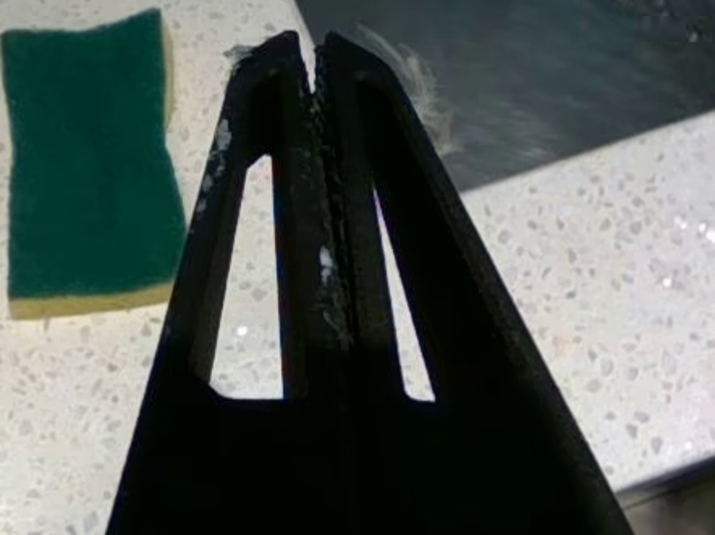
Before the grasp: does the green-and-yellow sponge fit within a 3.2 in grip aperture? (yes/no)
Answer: Yes.
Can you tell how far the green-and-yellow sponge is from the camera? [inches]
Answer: ~13.4 in.
